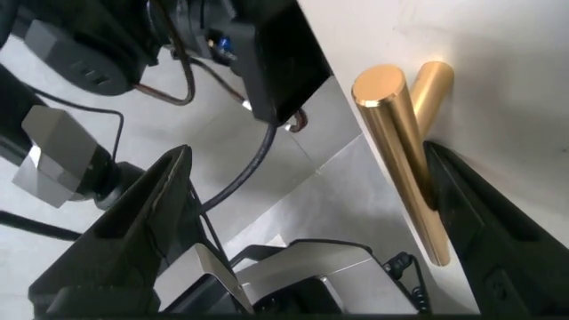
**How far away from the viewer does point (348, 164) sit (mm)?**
Point (348, 164) has a depth from the camera of 908 millimeters.

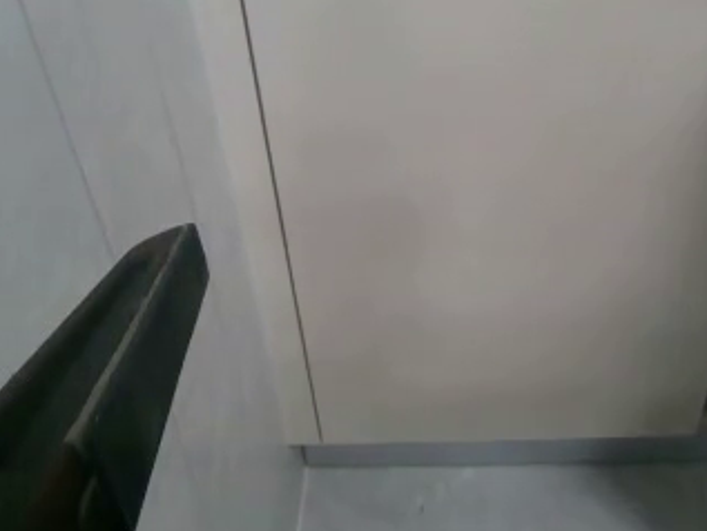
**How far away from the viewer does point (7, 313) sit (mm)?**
Point (7, 313) has a depth from the camera of 266 millimeters.

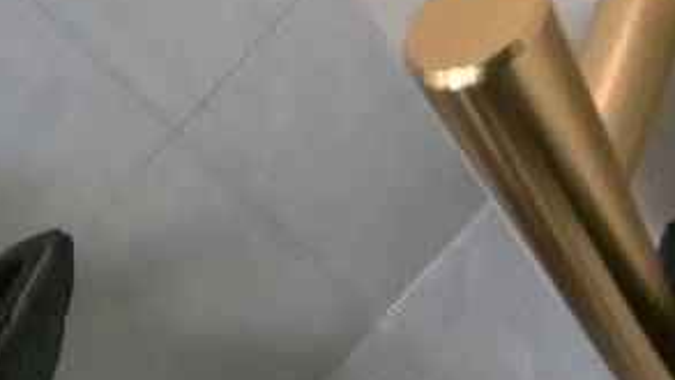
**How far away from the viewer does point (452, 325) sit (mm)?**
Point (452, 325) has a depth from the camera of 863 millimeters.

